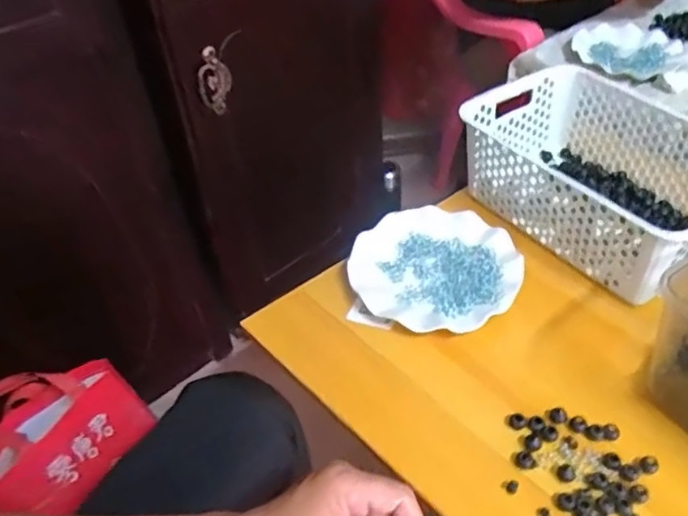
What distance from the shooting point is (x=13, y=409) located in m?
0.930

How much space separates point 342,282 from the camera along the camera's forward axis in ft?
2.219

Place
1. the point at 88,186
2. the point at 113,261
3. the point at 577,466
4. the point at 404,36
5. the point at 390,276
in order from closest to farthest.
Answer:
the point at 577,466, the point at 390,276, the point at 88,186, the point at 113,261, the point at 404,36

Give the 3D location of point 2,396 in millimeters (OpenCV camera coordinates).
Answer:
(-461, 193, 897)

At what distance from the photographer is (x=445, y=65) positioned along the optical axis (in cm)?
151.0

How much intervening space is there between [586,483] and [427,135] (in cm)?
126.1

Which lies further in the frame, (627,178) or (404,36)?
(404,36)

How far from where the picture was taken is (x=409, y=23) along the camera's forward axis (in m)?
1.459

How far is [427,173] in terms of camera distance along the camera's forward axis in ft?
5.483

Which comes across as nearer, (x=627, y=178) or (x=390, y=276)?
(x=390, y=276)

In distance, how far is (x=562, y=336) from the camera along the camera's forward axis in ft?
1.975

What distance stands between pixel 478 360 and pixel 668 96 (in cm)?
61.4

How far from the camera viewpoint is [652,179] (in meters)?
0.735

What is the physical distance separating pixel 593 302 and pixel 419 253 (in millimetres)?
198

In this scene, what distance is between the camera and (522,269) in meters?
0.641

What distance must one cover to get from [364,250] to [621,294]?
0.283 meters

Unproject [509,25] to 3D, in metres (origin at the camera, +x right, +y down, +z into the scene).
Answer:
(0.306, -0.423, 1.141)

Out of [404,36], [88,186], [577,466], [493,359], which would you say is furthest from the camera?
[404,36]

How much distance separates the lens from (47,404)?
96.3 cm

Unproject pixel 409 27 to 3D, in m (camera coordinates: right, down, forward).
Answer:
(0.157, -0.527, 1.465)

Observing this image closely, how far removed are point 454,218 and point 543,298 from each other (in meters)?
0.145

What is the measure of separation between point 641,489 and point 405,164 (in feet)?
4.274

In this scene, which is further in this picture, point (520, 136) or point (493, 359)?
point (520, 136)
